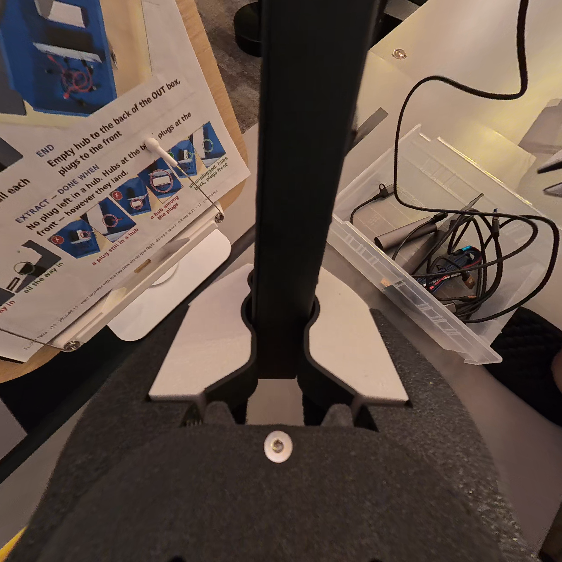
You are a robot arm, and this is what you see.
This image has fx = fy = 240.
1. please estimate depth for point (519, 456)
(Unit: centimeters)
33.8
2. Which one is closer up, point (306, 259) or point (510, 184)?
point (306, 259)
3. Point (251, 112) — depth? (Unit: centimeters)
139.6
